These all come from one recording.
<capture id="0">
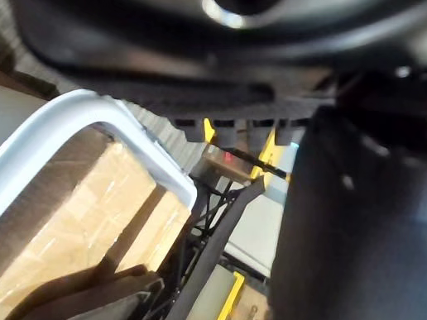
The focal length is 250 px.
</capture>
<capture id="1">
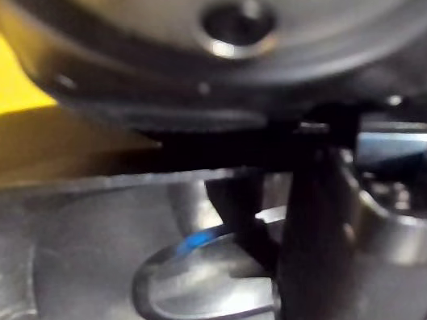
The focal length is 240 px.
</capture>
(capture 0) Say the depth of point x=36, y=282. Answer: 25.8 centimetres
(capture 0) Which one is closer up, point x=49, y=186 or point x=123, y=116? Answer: Point x=49, y=186
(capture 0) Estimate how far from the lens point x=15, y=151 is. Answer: 20.4 centimetres
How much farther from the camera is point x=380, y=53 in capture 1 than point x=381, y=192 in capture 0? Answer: 2.0 centimetres
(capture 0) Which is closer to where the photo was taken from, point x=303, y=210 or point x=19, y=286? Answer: Point x=303, y=210
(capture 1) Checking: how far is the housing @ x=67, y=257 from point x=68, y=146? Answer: 5.3 centimetres
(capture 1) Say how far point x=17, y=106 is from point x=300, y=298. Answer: 11.3 centimetres
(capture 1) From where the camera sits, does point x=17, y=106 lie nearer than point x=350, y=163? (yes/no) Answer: No
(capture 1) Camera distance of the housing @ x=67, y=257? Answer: 9.7 centimetres
